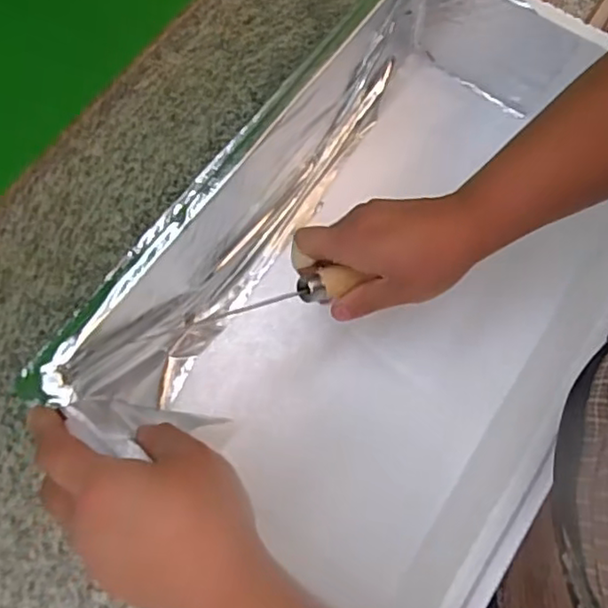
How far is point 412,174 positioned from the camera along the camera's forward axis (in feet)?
1.750

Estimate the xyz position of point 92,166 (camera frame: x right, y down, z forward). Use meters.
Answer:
(-0.183, -0.122, 0.566)

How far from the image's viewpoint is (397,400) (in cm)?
48.5

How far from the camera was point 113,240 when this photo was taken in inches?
21.42

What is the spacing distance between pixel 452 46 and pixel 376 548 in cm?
40.2

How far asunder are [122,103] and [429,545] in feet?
1.474

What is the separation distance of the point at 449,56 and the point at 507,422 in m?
0.315

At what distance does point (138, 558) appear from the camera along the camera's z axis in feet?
1.055

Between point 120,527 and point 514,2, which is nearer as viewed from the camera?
point 120,527

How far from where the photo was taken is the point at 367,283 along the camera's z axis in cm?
41.1

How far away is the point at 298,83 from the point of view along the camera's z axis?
425 millimetres

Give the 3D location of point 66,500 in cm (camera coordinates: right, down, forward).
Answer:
(-11.3, 9.2, 33.4)

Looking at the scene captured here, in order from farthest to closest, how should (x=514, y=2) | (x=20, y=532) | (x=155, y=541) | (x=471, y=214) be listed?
(x=20, y=532) > (x=514, y=2) > (x=471, y=214) > (x=155, y=541)

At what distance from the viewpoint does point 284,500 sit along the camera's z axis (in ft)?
1.521

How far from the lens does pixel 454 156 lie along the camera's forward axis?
53.4 cm

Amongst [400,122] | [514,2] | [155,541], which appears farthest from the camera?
[400,122]

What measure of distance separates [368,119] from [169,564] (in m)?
0.378

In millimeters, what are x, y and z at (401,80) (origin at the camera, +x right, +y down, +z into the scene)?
(89, -204, 553)

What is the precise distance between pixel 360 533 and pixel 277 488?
6.5 cm

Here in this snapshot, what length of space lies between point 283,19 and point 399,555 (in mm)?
488

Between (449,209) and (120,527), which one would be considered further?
(449,209)

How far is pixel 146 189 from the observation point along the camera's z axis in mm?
556

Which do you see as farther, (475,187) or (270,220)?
(270,220)
